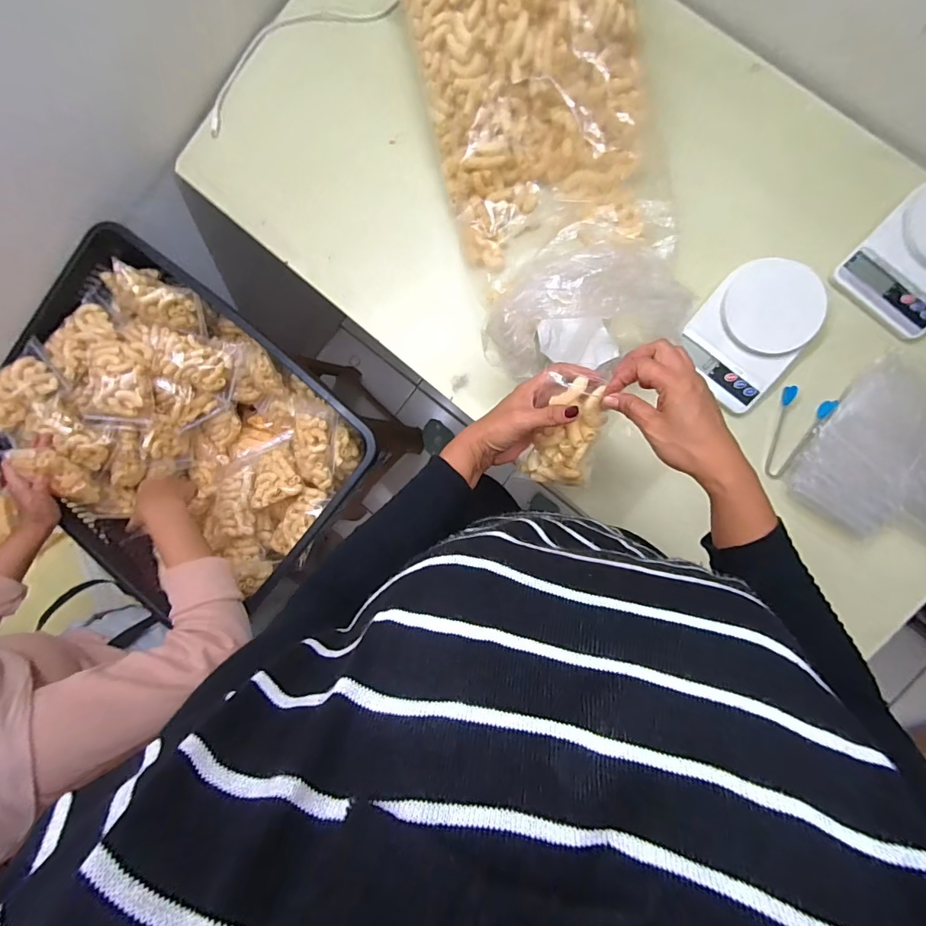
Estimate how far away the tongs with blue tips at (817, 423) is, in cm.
57.6
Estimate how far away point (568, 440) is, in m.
0.455
